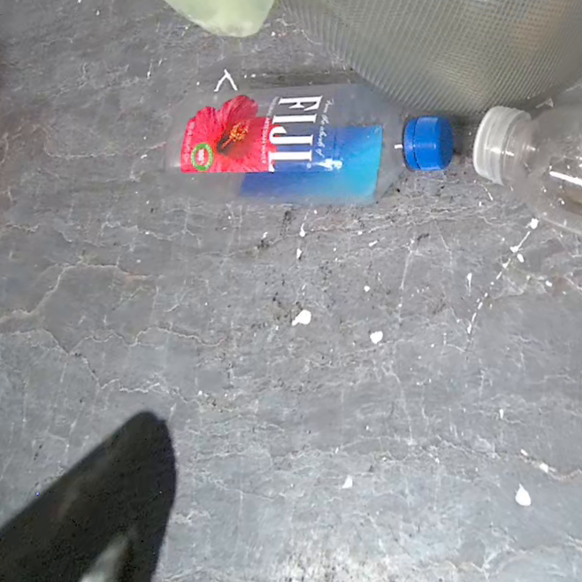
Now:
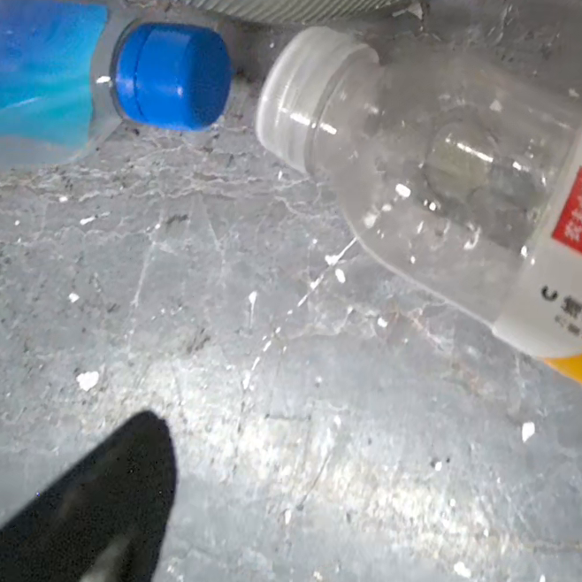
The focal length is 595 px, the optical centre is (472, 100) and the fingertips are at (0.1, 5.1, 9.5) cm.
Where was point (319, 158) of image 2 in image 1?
[508, 172]
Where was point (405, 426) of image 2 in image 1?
[570, 347]
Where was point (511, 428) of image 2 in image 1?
out of view
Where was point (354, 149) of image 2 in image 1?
[525, 163]
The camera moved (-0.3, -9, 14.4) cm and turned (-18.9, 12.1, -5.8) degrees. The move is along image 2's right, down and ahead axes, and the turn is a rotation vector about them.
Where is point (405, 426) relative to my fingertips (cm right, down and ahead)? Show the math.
Same point in image 1: (570, 347)
Lens distortion: small
With the camera's turn undone = (570, 347) rotated by (18.9, -12.1, 5.8) degrees = (426, 138)
Shift in y = 138 - 426 = -288 px
Pixels from centre = 138 - 100 = 38 px
Depth = (focal length × move down - pixels from centre × move ahead) / shift = (595 × (-9) - 38 × 14.4) / (-288) = (-5355 - 547.2) / (-288) = -5902.2 / (-288) = 20.5 cm
Right of the camera ≈ -2.3 cm
Down from the camera ≈ 10.5 cm
From the fingertips = (right, down, depth) - fingertips = (-2.3, 10.5, 20.5) - (0.1, 5.1, 9.5) = (-2.4, 5.4, 11.0) cm
Between the fingers? no
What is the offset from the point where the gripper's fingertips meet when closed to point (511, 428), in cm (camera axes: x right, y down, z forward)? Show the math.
Same point in image 1: out of view, so can't triangulate
Estimated depth ≈ 20.2 cm
Right of the camera ≈ 1.4 cm
Down from the camera ≈ 10.4 cm
From the fingertips = (right, down, depth) - fingertips = (1.4, 10.4, 20.2) - (0.1, 5.1, 9.5) = (1.3, 5.3, 10.7) cm
Between the fingers? no
